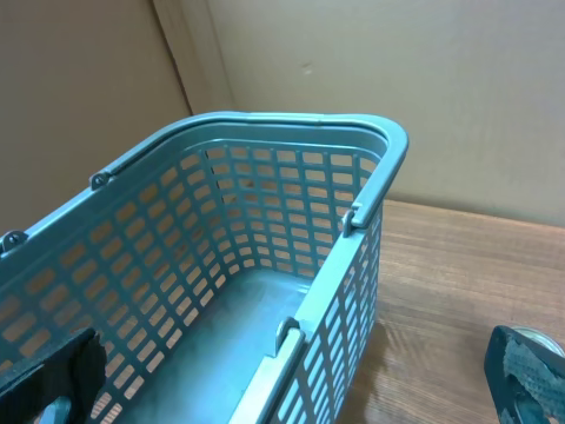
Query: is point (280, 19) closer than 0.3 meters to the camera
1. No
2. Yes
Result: 1
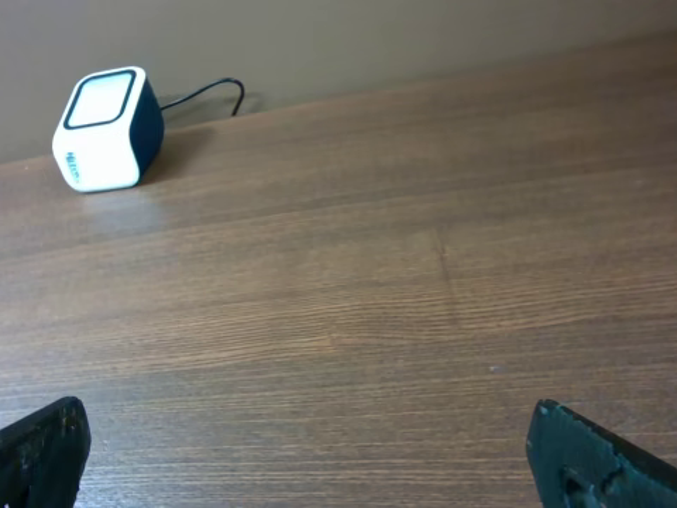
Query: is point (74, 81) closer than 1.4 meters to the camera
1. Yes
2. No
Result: 1
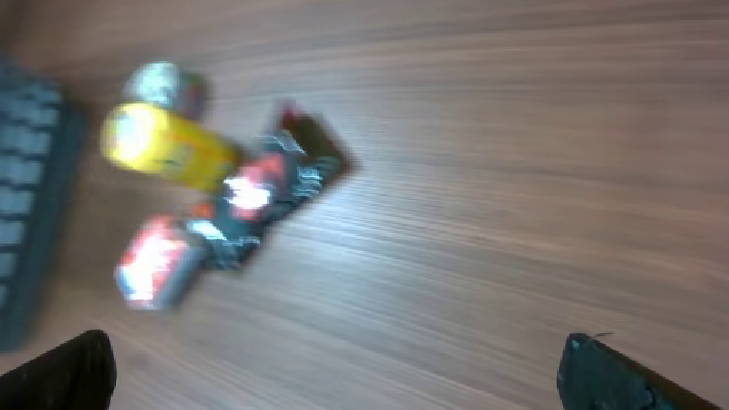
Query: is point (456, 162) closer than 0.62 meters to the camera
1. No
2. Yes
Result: 2
